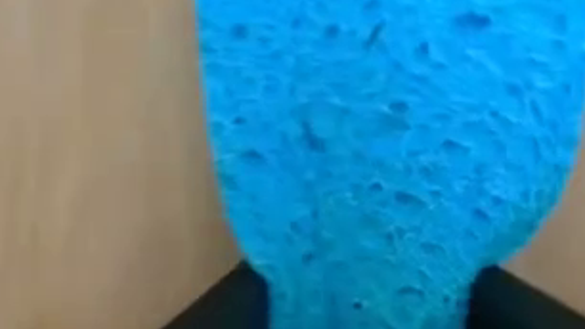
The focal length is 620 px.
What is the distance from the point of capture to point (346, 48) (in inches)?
3.27

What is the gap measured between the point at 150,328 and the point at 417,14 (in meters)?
0.065

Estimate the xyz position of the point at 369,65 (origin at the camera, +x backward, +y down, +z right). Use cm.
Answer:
(-8.3, -1.3, 1.0)

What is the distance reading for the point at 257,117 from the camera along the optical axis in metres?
0.084

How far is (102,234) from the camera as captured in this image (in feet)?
0.337

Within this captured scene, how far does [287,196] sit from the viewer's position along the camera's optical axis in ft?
0.279

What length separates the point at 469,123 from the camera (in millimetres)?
84

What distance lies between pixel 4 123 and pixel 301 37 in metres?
0.055

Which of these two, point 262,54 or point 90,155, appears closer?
point 262,54

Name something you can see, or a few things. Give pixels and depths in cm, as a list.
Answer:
- blue sponge (392, 111): 8.4 cm

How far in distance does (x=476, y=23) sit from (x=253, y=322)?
0.050 meters

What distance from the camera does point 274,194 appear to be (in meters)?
0.085

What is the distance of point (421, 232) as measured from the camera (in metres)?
0.085

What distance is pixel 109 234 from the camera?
0.338 feet

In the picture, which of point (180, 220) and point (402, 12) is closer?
point (402, 12)

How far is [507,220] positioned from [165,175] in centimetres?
5.5

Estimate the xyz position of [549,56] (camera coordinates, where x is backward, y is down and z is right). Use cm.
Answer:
(-8.4, -1.5, 3.5)
